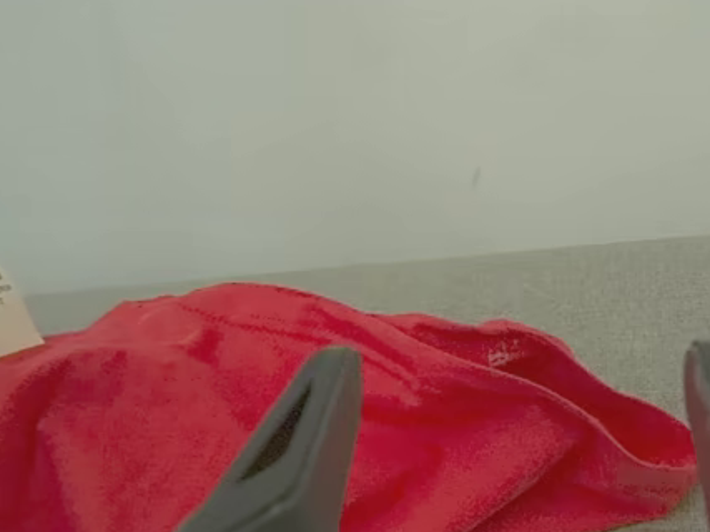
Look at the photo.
**Assess if pixel (679, 172) is at a larger distance from the camera than pixel (409, 373). Reply YES or NO.**
YES

**Assess if pixel (680, 0) is at a larger distance from the camera than pixel (34, 253). Reply YES or NO.**
NO

**Assess if pixel (509, 263) is at a larger distance from the camera than pixel (679, 187). Reply YES or NO.**
NO

**What's the distance to pixel (493, 502) from the camera position? Give it in mm.**
246

**What is the true 3D distance from pixel (409, 373) to pixel (509, 263)? Give it in mm.**
226

**In three-dimensional space, how far apart are pixel (34, 253) and pixel (680, 0)? Give it in mm.**
609

